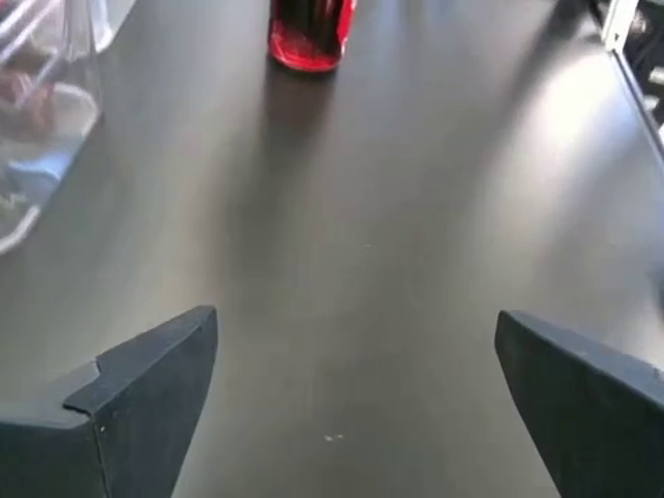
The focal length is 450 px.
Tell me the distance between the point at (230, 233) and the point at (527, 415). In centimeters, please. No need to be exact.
22 centimeters
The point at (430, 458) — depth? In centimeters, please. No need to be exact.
23 centimeters
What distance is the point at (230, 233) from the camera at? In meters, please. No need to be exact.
0.28 meters
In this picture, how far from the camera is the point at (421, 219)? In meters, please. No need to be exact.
0.32 meters
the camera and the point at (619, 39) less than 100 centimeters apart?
Yes
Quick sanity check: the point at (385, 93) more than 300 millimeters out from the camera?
Yes
